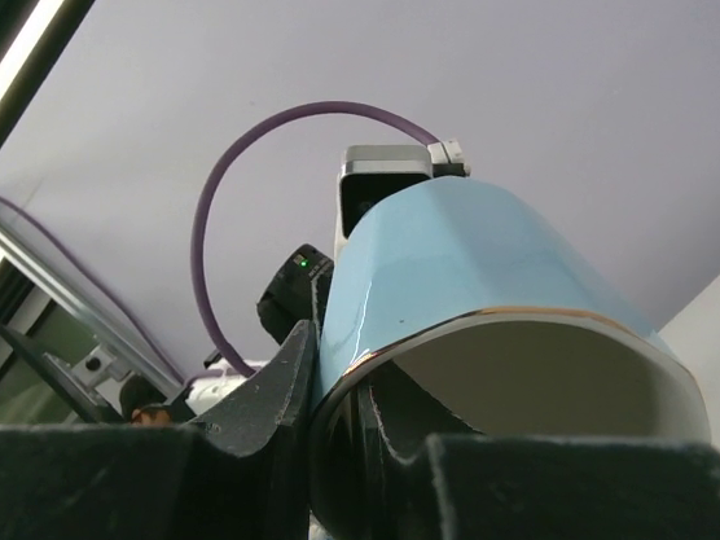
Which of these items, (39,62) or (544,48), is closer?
(544,48)

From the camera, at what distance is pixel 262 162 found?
2.512ft

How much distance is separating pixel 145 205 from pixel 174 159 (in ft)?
0.290

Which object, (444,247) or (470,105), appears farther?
(470,105)

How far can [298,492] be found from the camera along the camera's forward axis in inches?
3.26

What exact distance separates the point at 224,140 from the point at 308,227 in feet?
0.603

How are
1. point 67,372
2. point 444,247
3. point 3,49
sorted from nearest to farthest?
point 444,247 → point 67,372 → point 3,49

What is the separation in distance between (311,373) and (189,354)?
0.796 meters

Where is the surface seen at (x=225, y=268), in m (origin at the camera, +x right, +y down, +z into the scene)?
(-0.215, -0.002, 0.809)

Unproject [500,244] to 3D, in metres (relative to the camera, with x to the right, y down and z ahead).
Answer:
(0.032, -0.006, 0.118)

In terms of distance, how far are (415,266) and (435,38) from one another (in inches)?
26.76

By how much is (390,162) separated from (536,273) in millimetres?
135

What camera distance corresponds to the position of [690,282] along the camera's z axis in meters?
0.739

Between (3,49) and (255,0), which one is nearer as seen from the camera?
(255,0)

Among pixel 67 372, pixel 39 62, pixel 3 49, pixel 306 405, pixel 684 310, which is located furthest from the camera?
pixel 39 62

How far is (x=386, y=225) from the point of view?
0.480ft

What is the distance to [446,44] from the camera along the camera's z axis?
2.313 ft

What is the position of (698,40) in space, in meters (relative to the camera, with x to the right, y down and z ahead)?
(0.451, -0.305, 0.673)

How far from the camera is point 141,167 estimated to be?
2.579 feet

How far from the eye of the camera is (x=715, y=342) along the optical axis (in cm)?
58.9

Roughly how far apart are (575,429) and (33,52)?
8.183 feet

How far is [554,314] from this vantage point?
9.2cm

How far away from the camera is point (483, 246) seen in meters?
0.116
